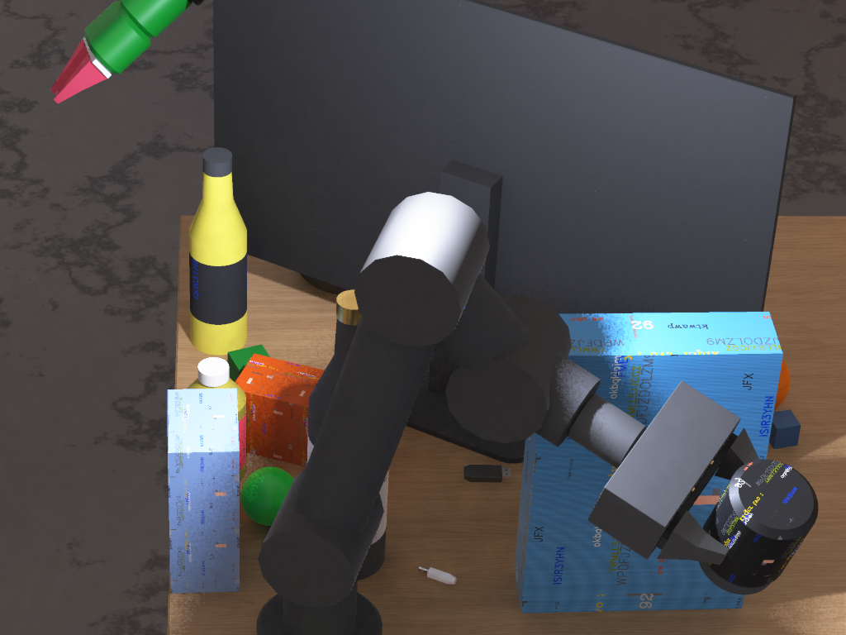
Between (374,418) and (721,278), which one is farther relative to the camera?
(721,278)

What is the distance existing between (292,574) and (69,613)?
1575mm

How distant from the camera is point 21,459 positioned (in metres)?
3.916

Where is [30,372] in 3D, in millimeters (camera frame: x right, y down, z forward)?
(-656, 92, 4100)

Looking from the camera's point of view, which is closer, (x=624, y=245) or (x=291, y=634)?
(x=291, y=634)

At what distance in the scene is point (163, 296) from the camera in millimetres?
4291

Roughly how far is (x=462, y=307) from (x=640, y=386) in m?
0.280

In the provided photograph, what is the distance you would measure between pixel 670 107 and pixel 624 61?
5.9cm

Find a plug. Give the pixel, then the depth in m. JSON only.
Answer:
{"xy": [438, 575], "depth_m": 2.315}

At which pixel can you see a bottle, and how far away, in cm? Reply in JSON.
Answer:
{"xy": [218, 262], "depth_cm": 252.2}

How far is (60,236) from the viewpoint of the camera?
4.426 meters

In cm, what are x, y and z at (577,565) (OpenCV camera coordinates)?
(14.2, 22.8, 225.9)

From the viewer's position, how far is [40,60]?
4.926 m

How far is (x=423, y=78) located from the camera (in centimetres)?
236.9

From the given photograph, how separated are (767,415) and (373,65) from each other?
1.751ft

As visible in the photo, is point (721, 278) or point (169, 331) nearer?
point (721, 278)

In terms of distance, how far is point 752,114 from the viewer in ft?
7.241

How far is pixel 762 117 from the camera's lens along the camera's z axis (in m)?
2.203

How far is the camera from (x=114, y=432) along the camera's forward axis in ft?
13.058
